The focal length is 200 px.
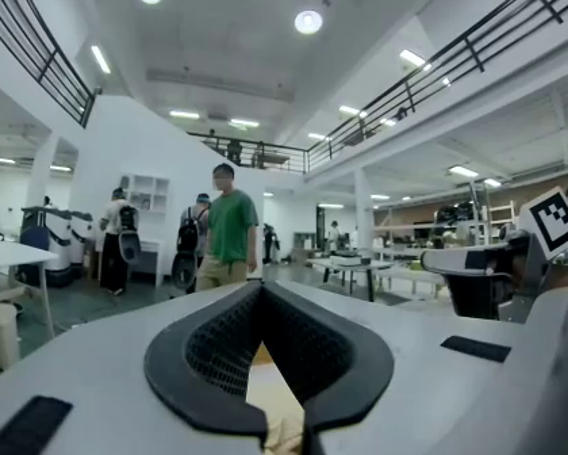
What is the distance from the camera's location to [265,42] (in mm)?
4061

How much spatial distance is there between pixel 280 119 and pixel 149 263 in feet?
24.452

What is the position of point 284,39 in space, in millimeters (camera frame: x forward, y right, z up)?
(3988, 164, 4879)

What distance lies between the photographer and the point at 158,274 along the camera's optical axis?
302.3cm

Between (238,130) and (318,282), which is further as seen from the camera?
(238,130)

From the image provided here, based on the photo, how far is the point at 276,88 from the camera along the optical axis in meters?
6.028

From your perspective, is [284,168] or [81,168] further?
[284,168]

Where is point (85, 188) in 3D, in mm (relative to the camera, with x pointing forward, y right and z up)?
(2748, -3668, 527)

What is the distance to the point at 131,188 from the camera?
304.3 centimetres

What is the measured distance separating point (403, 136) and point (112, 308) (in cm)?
474.6

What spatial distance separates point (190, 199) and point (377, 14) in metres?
5.436

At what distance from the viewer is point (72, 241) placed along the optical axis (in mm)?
2254

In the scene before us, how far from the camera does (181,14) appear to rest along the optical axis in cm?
283.6

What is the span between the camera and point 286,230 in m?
6.871

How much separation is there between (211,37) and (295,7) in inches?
94.16

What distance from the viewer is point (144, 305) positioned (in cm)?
226.0

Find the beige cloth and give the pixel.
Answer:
(276, 402)

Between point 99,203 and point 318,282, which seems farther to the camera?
point 318,282
